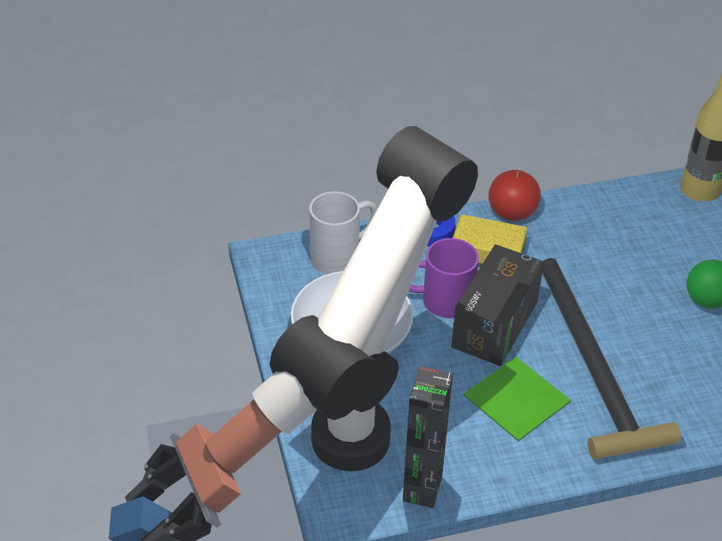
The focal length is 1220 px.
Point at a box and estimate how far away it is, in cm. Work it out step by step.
Location: (426, 436)
Edge pixels: (407, 435), (445, 439)
Apparent span = √((445 − 407)² + (439 − 435)²) = 38 px
Physical span ≈ 4.2 cm
Depth = focal length × physical span / apparent span = 1220 × 4.2 / 38 = 134.8 cm
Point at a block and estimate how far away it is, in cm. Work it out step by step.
Location: (135, 519)
Edge pixels: (110, 518), (164, 518)
Apparent span = 164 − 110 = 54 px
Physical span ≈ 5.3 cm
Depth = focal length × physical span / apparent span = 1220 × 5.3 / 54 = 119.7 cm
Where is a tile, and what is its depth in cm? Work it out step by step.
Location: (517, 398)
Edge pixels: (490, 375), (545, 421)
Apparent span = √((545 − 490)² + (421 − 375)²) = 72 px
Physical span ≈ 9.4 cm
Depth = focal length × physical span / apparent span = 1220 × 9.4 / 72 = 159.3 cm
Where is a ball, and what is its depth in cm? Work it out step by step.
Location: (706, 284)
Edge pixels: (704, 261), (704, 307)
Apparent span = 307 − 261 = 46 px
Physical span ≈ 6.2 cm
Depth = focal length × physical span / apparent span = 1220 × 6.2 / 46 = 164.4 cm
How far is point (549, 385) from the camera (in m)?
1.559
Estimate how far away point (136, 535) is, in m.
1.223
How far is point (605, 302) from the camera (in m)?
1.667
